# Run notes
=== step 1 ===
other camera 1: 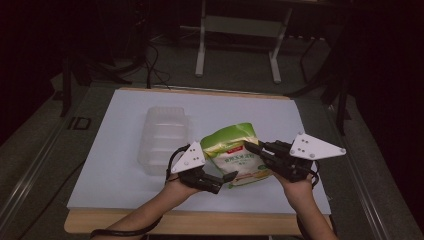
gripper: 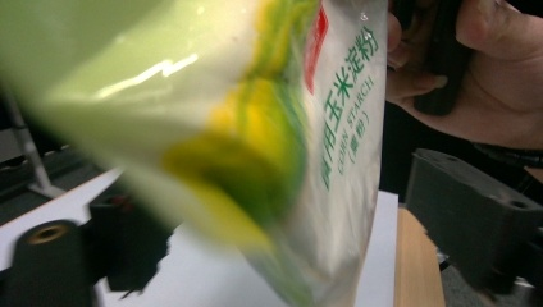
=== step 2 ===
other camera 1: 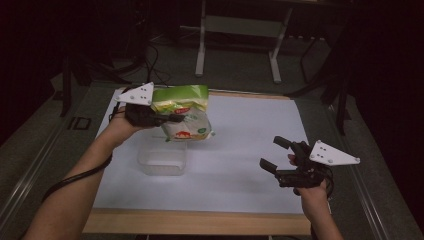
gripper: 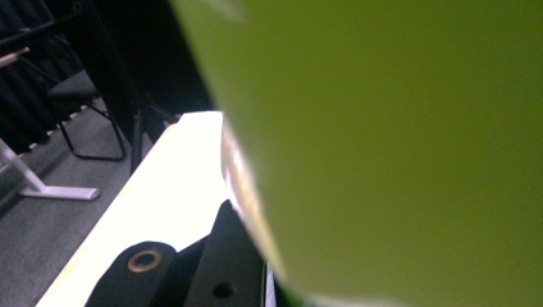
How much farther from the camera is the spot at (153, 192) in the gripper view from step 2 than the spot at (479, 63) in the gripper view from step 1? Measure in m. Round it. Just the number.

0.3

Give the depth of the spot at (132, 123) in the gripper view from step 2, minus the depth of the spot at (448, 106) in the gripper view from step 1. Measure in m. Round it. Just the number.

1.3

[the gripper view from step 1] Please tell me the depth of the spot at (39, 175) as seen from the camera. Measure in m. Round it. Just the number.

1.4

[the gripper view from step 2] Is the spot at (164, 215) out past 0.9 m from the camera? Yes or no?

no

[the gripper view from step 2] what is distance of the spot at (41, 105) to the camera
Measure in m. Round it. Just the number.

1.9

